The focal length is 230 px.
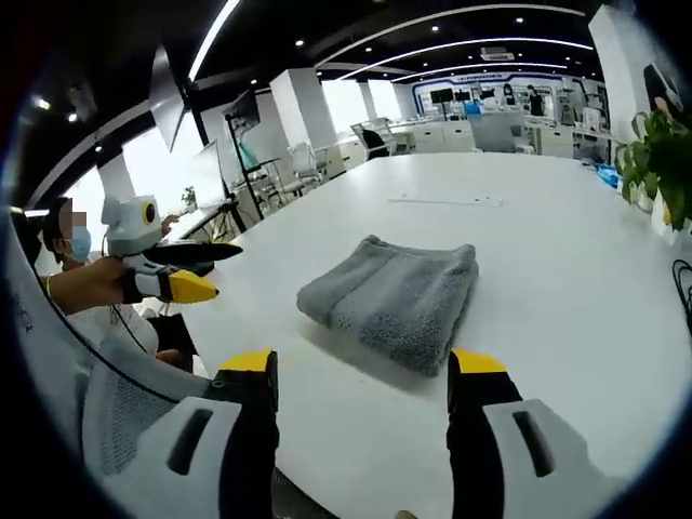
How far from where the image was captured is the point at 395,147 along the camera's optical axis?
2755 millimetres

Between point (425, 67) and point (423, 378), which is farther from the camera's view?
point (425, 67)

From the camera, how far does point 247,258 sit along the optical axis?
0.546m

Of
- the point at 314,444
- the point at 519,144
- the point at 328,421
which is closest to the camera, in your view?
the point at 314,444

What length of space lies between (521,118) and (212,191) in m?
2.812

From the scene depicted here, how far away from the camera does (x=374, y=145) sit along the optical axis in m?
2.581

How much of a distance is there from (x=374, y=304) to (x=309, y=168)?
131.11 inches

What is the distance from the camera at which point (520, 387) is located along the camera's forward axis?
144 millimetres

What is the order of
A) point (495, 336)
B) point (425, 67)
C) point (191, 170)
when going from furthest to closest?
point (425, 67) > point (191, 170) > point (495, 336)

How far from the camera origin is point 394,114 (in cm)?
578.7

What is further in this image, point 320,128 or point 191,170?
point 320,128

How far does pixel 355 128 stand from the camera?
2.473 m

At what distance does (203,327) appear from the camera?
347 mm

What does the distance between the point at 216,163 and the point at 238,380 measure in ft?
2.867

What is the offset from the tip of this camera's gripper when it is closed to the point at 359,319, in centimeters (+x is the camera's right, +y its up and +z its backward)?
(-0.9, -1.2, -9.4)

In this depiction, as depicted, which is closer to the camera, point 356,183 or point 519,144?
point 356,183

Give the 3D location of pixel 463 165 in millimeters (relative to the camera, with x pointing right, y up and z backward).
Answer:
(399, 327, -751)

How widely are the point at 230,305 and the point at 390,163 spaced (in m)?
0.945

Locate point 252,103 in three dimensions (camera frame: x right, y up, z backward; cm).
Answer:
(-89.6, 127.6, -148.9)

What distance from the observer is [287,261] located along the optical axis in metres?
0.472

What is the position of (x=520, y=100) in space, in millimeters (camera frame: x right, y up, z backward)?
(4224, 3954, -3734)

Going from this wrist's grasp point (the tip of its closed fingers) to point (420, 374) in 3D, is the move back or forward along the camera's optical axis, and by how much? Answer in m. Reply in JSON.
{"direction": "forward", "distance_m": 0.069}

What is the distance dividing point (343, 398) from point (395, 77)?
25.350 ft

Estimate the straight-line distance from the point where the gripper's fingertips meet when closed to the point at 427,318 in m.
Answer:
0.090

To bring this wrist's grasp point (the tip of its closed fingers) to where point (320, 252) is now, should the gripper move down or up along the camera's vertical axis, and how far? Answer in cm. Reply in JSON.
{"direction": "up", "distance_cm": 5.6}

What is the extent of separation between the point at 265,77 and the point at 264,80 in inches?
6.29

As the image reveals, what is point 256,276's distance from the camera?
45.4 centimetres
